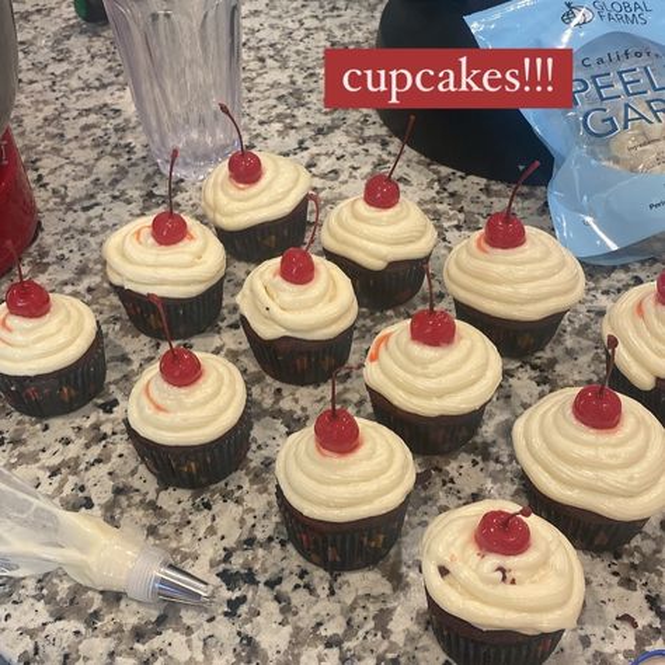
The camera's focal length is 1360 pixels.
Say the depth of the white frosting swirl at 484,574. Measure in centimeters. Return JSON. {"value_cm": 60.7}
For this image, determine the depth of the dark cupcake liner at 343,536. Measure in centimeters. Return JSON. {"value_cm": 65.5}
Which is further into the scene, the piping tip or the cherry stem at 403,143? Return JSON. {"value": "cherry stem"}
